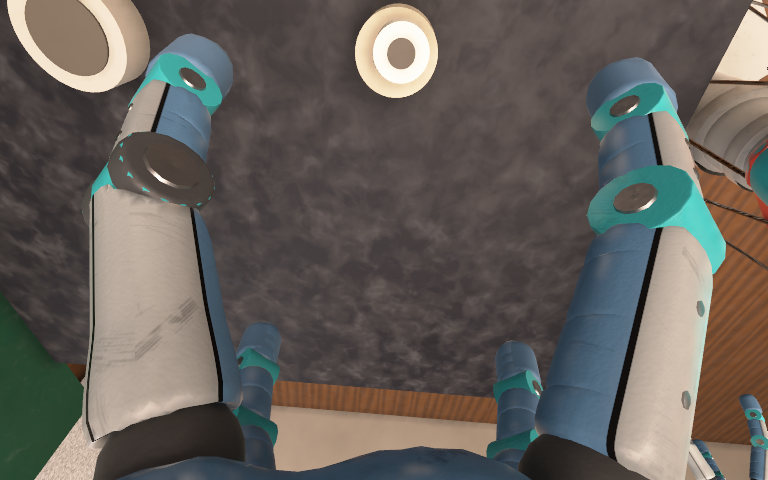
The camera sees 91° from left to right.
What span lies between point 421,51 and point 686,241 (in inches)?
15.78

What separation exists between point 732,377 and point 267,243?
2.478 meters

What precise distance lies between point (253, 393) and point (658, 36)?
0.573 meters

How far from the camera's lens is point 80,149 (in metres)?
0.585

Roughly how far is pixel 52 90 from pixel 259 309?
18.84 inches

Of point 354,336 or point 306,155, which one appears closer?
point 306,155

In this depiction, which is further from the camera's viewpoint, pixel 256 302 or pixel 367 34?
pixel 256 302

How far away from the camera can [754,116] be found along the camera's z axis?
2.127 ft

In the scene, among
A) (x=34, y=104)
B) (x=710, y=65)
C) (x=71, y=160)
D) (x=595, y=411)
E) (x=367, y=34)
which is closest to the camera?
(x=595, y=411)

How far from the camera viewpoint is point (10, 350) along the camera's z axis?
32.42 inches

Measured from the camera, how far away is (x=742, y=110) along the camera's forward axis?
673 millimetres

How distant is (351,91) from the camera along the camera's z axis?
20.01 inches

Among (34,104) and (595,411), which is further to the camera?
(34,104)

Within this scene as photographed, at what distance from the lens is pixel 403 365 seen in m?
0.855

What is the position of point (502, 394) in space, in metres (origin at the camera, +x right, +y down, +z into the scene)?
(0.041, 0.054, 0.132)

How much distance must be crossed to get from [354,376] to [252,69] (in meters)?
0.682

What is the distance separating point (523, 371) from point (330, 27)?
466 mm

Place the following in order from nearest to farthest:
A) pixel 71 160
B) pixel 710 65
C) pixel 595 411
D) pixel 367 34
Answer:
pixel 595 411
pixel 367 34
pixel 710 65
pixel 71 160

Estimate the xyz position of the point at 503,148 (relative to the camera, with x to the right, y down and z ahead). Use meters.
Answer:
(0.172, -0.131, 0.542)

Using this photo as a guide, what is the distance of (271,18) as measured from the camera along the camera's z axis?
1.520ft

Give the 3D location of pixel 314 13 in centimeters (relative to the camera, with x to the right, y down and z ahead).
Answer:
(-8.4, -27.4, 45.7)

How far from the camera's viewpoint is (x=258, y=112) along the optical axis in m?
0.533

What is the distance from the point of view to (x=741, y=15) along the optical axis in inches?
16.99
